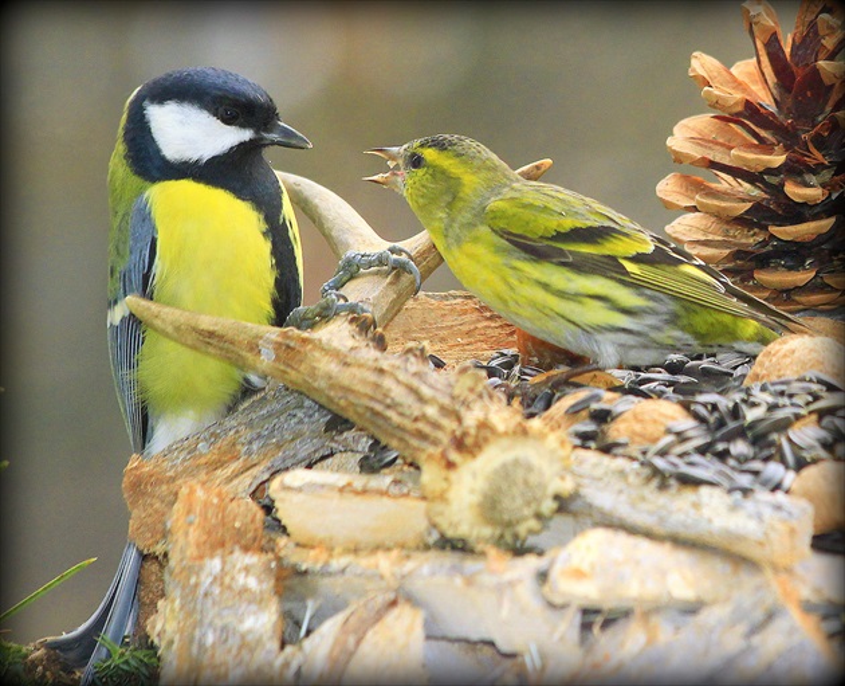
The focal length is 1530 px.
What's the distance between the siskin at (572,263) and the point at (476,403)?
8.8 cm
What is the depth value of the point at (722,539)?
24.7 cm
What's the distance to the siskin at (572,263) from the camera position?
34.3 cm
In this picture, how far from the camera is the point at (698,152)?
36.0 cm
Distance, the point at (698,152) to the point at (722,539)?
13.8 cm
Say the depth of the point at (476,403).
26.3 cm
